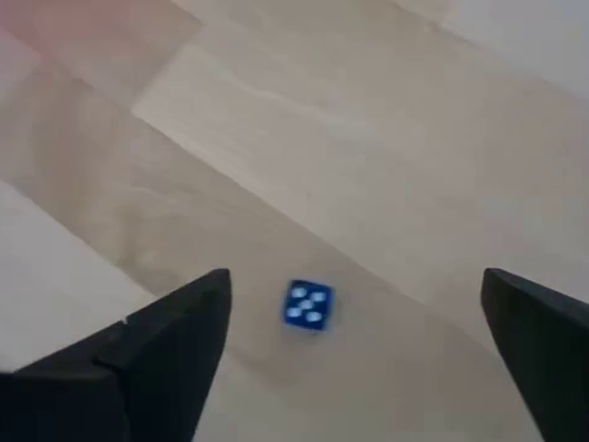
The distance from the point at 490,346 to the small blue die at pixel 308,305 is 6.1 centimetres.
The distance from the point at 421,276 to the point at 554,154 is 6.8 centimetres.
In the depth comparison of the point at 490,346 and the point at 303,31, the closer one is the point at 490,346.
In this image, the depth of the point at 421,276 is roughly 13.4 centimetres.
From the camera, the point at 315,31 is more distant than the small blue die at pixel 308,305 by 3.1 centimetres.
